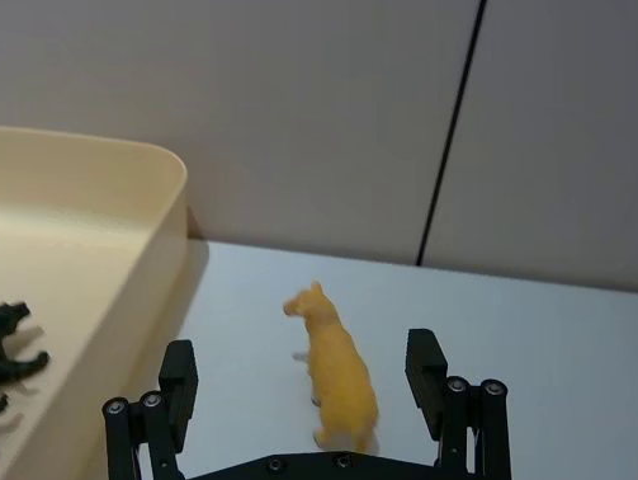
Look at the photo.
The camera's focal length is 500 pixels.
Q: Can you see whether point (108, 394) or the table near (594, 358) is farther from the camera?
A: table near (594, 358)
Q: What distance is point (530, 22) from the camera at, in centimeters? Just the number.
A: 31.0
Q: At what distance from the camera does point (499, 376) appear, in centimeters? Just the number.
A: 33.3
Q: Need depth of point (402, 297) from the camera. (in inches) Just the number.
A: 15.0
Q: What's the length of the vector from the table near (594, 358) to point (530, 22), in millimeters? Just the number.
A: 229
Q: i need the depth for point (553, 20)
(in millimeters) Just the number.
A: 309
